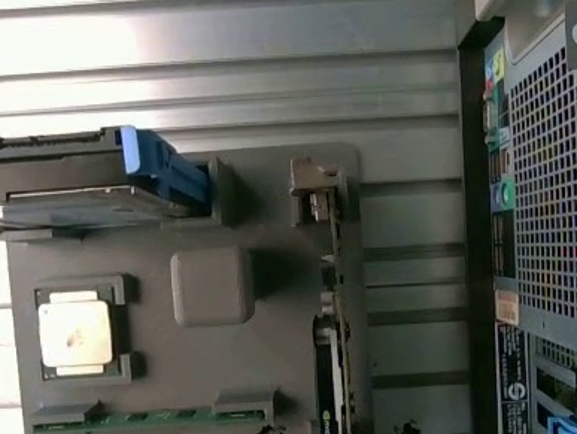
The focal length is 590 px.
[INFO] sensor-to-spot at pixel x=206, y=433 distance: 352 mm
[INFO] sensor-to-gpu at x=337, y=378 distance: 279 mm
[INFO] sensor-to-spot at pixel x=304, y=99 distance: 370 mm
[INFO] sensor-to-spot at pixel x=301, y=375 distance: 354 mm
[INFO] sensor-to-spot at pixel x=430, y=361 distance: 355 mm
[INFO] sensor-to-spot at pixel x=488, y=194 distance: 342 mm
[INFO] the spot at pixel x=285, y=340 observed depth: 356 mm
